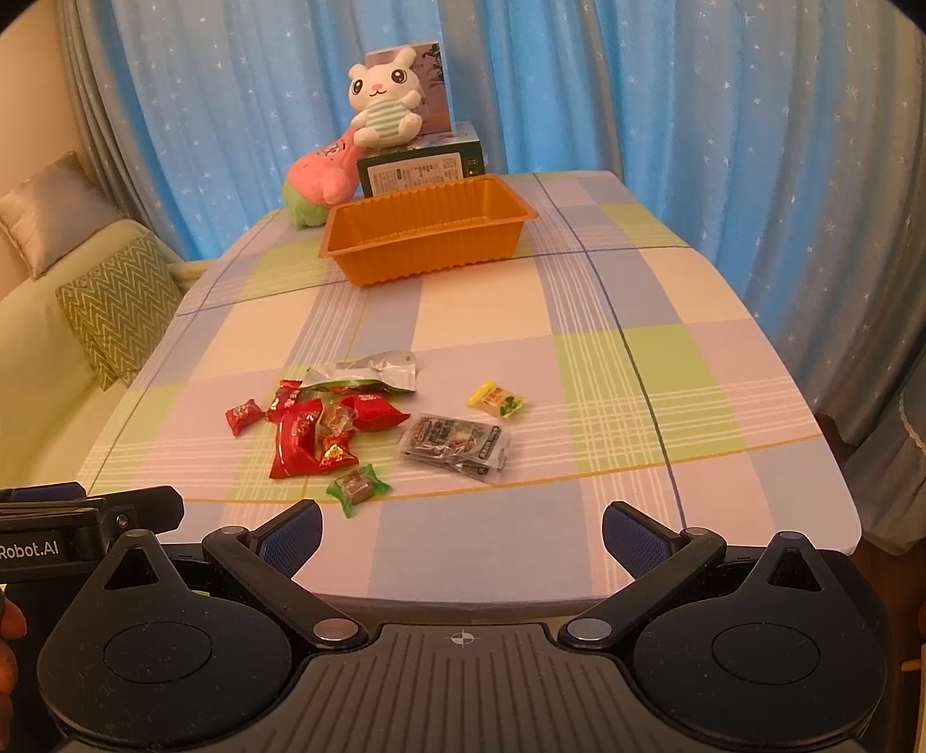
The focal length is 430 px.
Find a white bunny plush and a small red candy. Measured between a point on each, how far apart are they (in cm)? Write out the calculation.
White bunny plush: pixel (384, 95), depth ≈ 57.5 cm
Small red candy: pixel (374, 414), depth ≈ 35.5 cm
Difference across the image ≈ 51.6 cm
Depth difference = 57.5 - 35.5 = 22.0 cm
Total distance = √(difference across the image² + depth difference²) = √(51.6² + 22.0²) = 56.1 cm
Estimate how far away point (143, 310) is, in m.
1.094
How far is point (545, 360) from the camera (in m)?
0.415
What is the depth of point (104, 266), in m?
0.989
